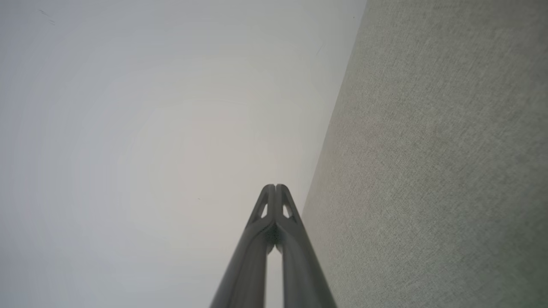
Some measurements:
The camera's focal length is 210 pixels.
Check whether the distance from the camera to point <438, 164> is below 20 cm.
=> yes
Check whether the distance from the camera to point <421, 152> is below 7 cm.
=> no
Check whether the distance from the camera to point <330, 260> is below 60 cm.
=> yes
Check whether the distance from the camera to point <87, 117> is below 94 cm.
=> yes
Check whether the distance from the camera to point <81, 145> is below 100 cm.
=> yes
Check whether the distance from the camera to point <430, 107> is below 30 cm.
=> yes
